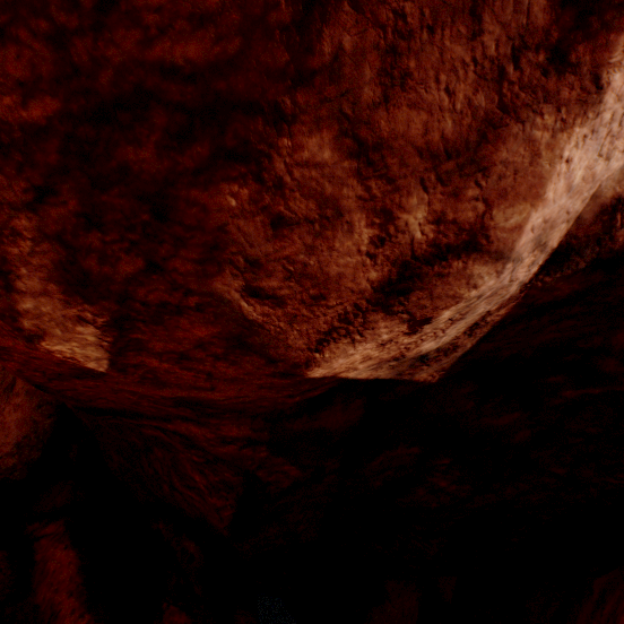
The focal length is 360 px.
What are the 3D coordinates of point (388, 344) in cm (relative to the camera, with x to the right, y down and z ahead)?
(62, 27, 298)

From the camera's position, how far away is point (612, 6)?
172 centimetres

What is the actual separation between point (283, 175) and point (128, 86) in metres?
0.82

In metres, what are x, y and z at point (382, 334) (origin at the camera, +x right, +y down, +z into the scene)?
(0.53, 0.18, 2.75)

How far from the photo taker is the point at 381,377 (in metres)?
3.69

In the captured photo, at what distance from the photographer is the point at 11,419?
6.29 metres

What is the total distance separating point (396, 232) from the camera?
220cm

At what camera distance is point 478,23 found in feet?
5.54

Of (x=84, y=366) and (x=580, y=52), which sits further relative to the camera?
(x=84, y=366)

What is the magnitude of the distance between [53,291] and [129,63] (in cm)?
147

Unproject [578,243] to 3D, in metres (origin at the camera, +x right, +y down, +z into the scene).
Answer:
(2.02, -0.51, 2.88)

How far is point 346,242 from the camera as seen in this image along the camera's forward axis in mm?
2171

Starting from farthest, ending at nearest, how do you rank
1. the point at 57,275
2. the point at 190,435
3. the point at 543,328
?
the point at 190,435, the point at 543,328, the point at 57,275

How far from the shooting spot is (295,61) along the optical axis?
1674 millimetres

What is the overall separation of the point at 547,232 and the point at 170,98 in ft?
8.04

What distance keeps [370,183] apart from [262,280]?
0.84 m

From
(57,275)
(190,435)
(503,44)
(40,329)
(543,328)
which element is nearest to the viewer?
(503,44)

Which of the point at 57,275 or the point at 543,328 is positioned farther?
the point at 543,328

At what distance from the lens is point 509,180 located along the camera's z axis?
6.99 ft

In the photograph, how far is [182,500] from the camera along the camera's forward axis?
507cm

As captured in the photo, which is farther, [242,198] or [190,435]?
[190,435]

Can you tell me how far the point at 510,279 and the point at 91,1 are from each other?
2.86 meters

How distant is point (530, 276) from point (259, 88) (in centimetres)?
247
